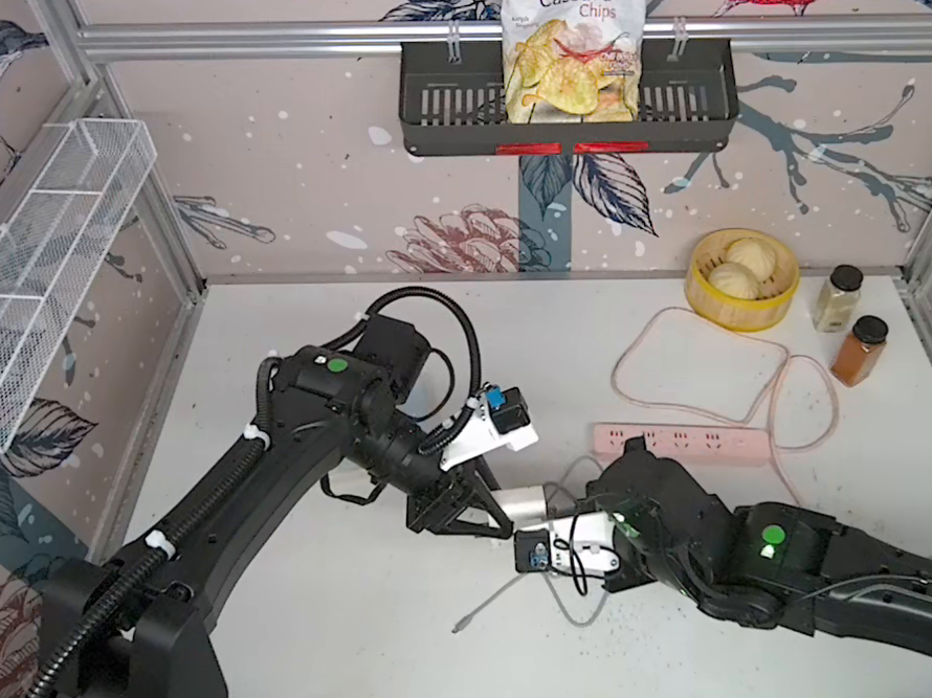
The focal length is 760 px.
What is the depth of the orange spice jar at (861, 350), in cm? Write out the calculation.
True size ≈ 10.9 cm
Endpoints: (842, 384), (880, 315)
Size in pixels = √((880 − 842)² + (384 − 315)²) = 79 px
Distance from the camera = focal length × true size ÷ size in pixels = 760 × 10.9 ÷ 79 = 104.9 cm
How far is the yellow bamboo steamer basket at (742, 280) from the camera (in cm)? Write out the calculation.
True size ≈ 17.9 cm
Endpoints: (685, 280), (798, 280)
Size in pixels = 798 − 685 = 113 px
Distance from the camera = focal length × true size ÷ size in pixels = 760 × 17.9 ÷ 113 = 120.4 cm
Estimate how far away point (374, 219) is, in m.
1.20
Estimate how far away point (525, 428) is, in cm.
68.0
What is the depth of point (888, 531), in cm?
95.0
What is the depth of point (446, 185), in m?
1.16
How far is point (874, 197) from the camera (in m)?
1.20
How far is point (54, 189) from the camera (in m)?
0.87
